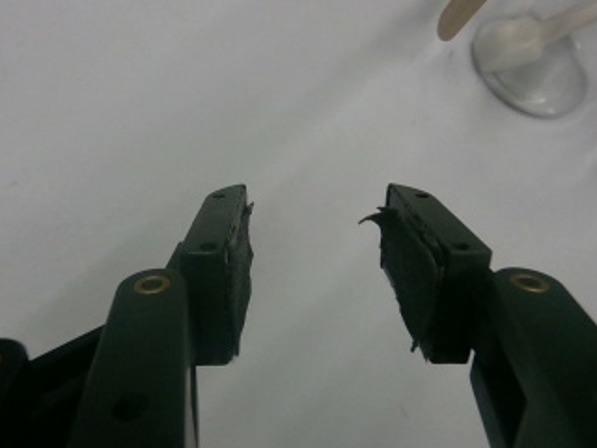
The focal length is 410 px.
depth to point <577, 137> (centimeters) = 23.8
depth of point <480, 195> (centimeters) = 21.7
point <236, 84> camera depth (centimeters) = 21.0
